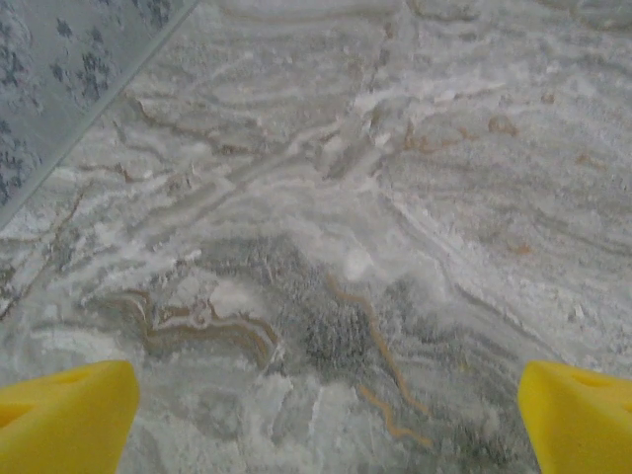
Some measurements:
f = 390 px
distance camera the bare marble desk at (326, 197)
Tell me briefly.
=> Close to 7.2 inches.
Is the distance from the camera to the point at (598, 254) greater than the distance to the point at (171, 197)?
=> No.
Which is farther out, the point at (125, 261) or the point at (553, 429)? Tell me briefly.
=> The point at (125, 261) lies farther out.
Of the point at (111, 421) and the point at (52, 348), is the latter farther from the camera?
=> Yes.
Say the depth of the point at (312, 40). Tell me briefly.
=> The point at (312, 40) sits about 10.4 inches away.
